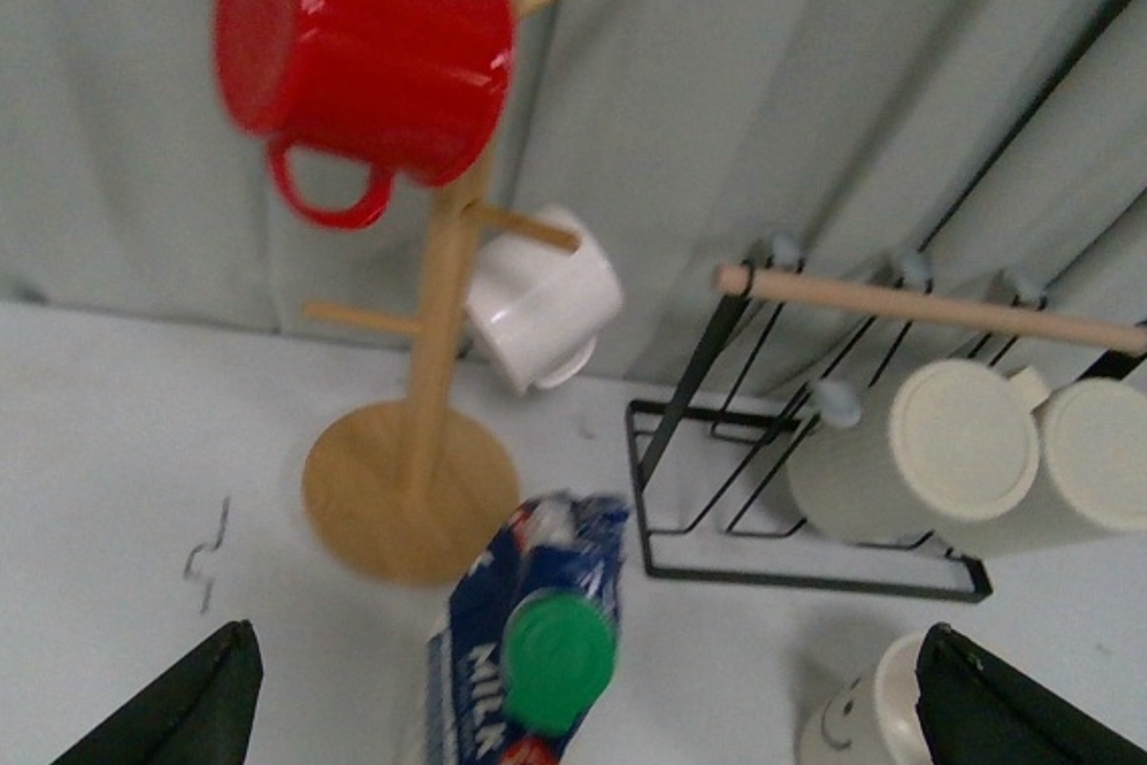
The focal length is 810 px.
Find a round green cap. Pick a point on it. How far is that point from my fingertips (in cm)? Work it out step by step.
Where the fingertips would meet: pixel (570, 630), depth ~ 10.2 cm
Round green cap: pixel (561, 640), depth ~ 21.4 cm
Forward = object depth - fingertip depth = 21.4 - 10.2 = 11.2 cm
Right of the fingertips ~ 0.8 cm
Down from the fingertips ~ 2.7 cm
Straight-line distance = sqrt(forward**2 + right**2 + down**2) = sqrt(11.2**2 + 0.8**2 + 2.7**2) = 11.5 cm
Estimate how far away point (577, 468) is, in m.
0.51
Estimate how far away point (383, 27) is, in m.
0.22
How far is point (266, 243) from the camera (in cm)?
45.1
